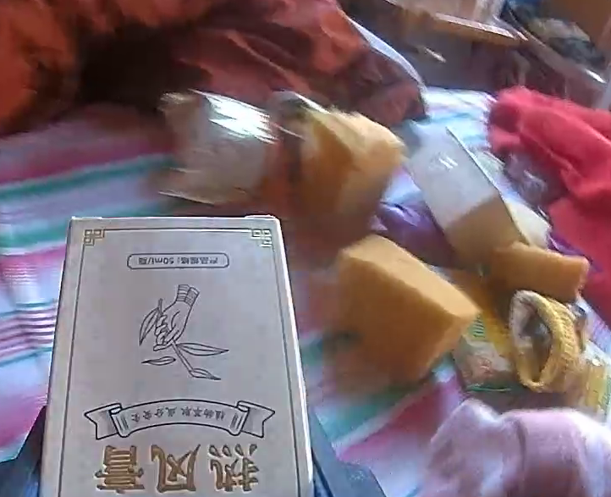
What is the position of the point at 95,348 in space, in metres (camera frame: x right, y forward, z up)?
(-0.043, 0.099, -0.021)

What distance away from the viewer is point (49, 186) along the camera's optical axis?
31.1 centimetres

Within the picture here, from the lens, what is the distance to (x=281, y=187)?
332mm

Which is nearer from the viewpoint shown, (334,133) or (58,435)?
(58,435)

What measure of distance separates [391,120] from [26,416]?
1.327ft

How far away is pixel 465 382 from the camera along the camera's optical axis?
1.008 ft

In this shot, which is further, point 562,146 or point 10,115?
point 562,146

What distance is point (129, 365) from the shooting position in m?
0.10

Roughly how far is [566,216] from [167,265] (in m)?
0.48

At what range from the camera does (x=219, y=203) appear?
0.34m

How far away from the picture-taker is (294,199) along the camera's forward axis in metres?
0.36

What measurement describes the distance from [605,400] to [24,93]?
464 millimetres

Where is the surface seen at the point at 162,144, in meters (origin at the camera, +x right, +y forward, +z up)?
(-0.107, 0.383, 0.081)

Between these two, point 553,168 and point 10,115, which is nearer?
point 10,115

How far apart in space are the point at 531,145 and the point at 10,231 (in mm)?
509

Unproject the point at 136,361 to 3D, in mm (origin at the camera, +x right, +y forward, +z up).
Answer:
(-34, 99, -23)

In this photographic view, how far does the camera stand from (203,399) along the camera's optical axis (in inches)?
3.84

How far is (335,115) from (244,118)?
59 mm

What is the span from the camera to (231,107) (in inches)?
13.45

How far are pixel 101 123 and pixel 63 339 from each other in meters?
0.33

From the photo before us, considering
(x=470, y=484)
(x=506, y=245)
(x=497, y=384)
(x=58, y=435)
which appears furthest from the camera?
(x=506, y=245)

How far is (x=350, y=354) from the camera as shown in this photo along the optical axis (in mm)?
295

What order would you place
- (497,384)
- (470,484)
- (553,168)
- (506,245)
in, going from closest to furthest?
(470,484) < (497,384) < (506,245) < (553,168)
